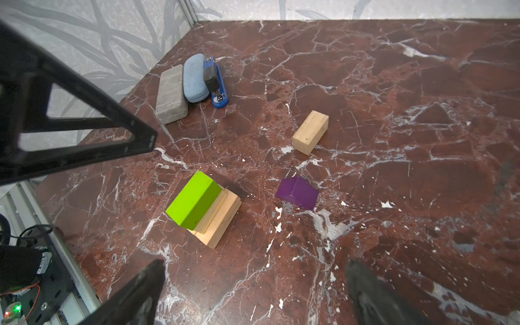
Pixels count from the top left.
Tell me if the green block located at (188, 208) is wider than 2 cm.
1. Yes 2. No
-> 1
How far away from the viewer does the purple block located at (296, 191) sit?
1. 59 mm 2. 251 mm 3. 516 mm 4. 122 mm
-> 2
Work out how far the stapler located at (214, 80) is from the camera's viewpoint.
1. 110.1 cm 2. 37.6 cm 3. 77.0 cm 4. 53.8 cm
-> 2
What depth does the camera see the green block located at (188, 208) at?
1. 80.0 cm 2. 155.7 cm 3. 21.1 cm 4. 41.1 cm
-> 3
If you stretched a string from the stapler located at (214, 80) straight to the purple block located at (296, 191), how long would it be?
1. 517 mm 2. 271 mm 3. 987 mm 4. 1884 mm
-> 2
